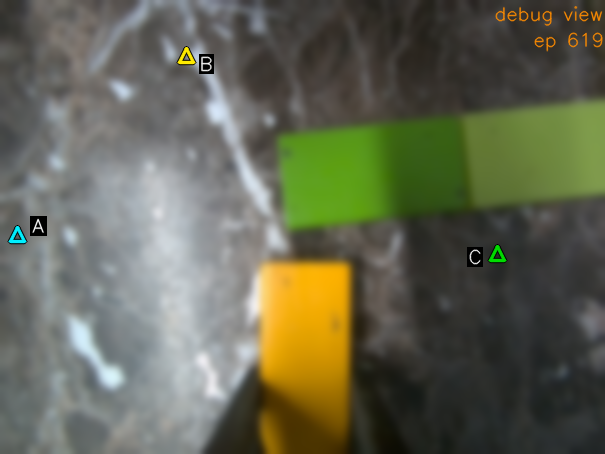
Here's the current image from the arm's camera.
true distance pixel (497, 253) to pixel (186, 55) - 139 millimetres.
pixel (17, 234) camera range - 94 millimetres.
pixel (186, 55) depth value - 97 millimetres.
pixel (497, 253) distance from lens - 100 millimetres.
